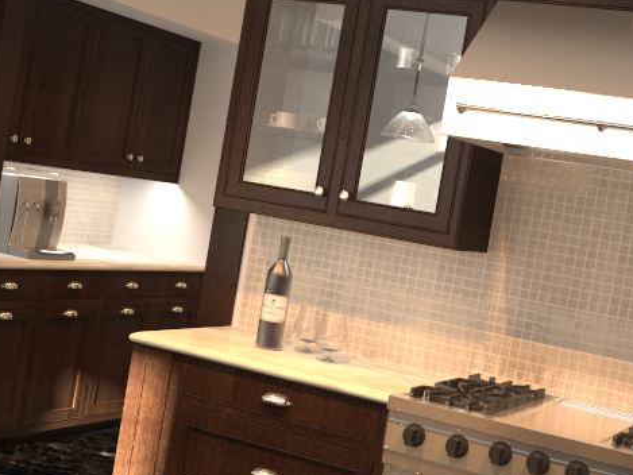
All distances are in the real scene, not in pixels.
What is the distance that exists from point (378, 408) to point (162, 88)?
357cm

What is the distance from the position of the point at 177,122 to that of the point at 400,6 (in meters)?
3.18

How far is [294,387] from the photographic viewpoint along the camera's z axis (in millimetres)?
3594

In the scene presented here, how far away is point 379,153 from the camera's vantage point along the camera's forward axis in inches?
151

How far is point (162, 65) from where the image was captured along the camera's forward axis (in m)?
6.59

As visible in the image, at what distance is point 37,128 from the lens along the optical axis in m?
5.79

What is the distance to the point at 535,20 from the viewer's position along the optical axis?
3.54 meters

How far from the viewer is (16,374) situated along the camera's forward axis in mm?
5522

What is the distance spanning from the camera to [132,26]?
629 centimetres

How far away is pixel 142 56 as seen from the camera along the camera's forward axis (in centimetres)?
640

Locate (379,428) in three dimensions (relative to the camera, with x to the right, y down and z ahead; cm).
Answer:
(19, 55, 346)

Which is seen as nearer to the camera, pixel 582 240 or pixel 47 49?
pixel 582 240

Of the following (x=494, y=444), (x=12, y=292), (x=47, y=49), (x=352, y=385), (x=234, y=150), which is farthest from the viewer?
(x=47, y=49)

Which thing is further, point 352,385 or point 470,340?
point 470,340

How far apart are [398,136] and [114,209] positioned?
3582 millimetres

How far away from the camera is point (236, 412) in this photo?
368cm

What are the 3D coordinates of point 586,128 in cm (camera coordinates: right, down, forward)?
(74, -30, 322)

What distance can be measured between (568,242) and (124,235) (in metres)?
3.77

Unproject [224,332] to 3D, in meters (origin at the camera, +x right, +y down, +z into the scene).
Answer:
(-0.32, 0.33, 4.17)

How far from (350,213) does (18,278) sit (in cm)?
214

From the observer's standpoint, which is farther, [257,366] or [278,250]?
[278,250]

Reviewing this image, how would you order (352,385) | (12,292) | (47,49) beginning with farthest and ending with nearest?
(47,49)
(12,292)
(352,385)

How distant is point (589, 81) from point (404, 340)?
123 centimetres
